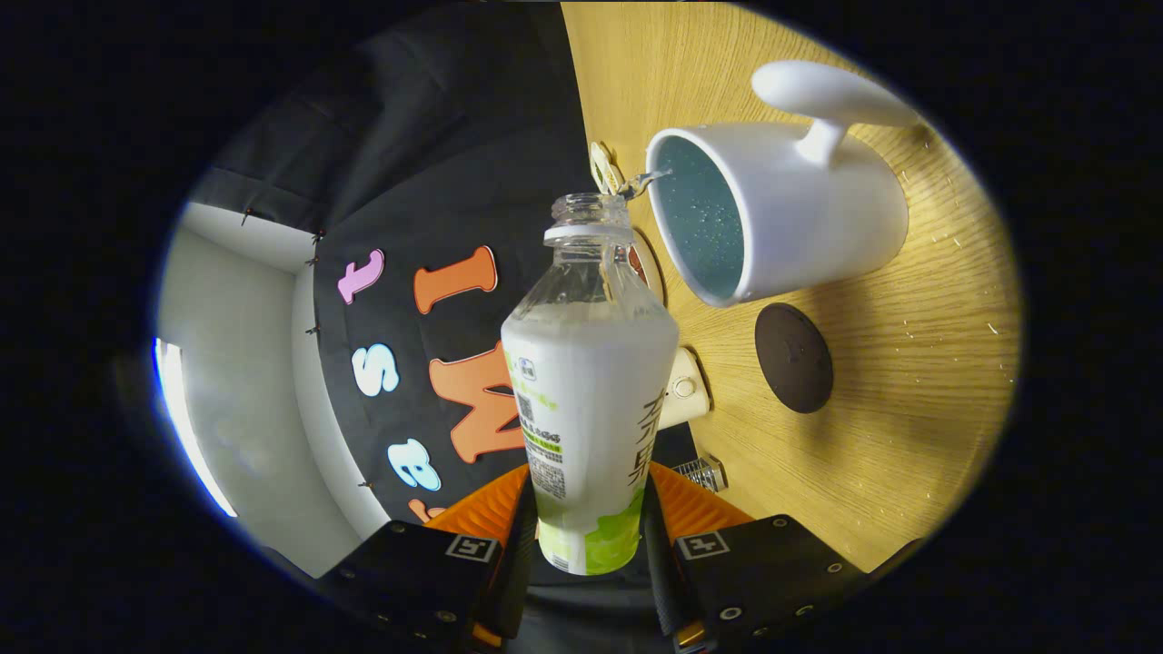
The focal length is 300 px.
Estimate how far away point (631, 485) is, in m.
0.103
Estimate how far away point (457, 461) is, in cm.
75.5
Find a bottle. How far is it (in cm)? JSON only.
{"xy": [587, 330], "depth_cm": 7.9}
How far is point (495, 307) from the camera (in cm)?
76.8
